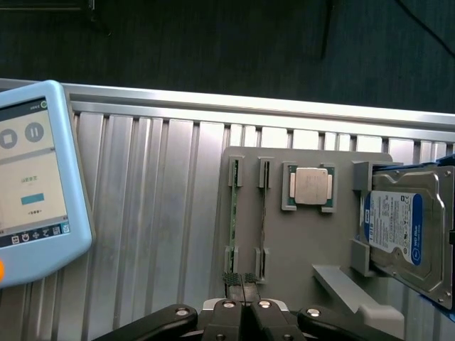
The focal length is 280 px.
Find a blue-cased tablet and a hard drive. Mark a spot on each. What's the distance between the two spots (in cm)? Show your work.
Blue-cased tablet: pixel (46, 230), depth ≈ 32.3 cm
Hard drive: pixel (407, 222), depth ≈ 24.2 cm
Difference across the image ≈ 36.8 cm
Depth difference = 32.3 - 24.2 = 8.1 cm
Total distance = √(difference across the image² + depth difference²) = √(36.8² + 8.1²) = 37.7 cm
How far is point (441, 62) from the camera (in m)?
1.227
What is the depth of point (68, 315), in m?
0.356
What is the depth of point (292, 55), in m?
1.227
